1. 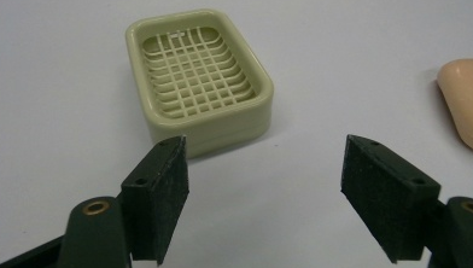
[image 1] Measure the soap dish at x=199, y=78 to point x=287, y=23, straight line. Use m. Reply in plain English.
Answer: The distance is about 0.136 meters.
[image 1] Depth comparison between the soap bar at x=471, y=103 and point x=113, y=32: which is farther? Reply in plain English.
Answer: The farther one is point x=113, y=32.
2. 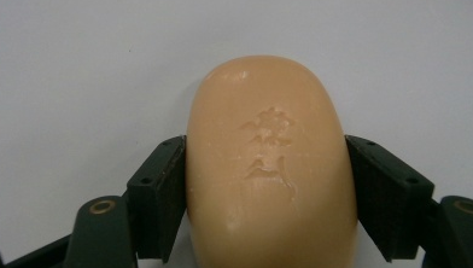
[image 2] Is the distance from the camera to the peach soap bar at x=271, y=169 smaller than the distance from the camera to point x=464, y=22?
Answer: yes
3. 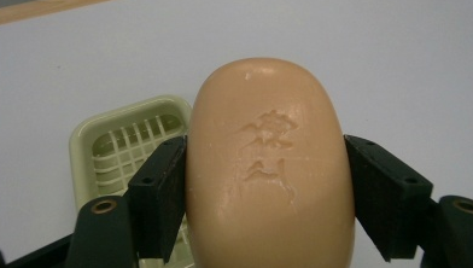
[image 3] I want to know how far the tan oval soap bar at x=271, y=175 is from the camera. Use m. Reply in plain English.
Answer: Estimated at 0.075 meters.
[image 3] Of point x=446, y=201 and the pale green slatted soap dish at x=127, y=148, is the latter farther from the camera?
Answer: yes
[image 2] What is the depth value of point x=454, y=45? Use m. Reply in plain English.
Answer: It's about 0.139 meters away.
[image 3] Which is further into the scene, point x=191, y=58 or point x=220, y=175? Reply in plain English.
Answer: I'd go with point x=191, y=58.
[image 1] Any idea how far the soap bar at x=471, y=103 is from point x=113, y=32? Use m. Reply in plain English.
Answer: The distance is about 0.308 meters.
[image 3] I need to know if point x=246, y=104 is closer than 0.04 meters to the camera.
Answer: no
